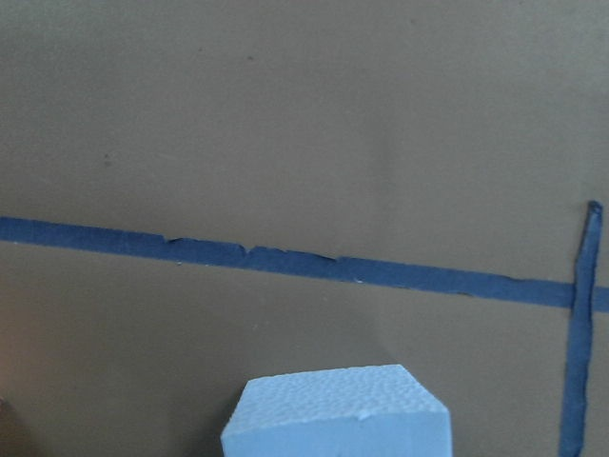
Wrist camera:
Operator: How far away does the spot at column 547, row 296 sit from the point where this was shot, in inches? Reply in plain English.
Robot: The image puts the spot at column 547, row 296 at a depth of 6.7 in.
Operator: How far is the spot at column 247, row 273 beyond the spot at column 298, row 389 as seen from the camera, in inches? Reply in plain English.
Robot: The distance from the camera to the spot at column 247, row 273 exceeds that to the spot at column 298, row 389 by 1.1 in.
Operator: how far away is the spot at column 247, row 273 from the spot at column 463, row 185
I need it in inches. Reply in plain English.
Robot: Taking depth into account, the spot at column 463, row 185 and the spot at column 247, row 273 are 3.6 in apart.
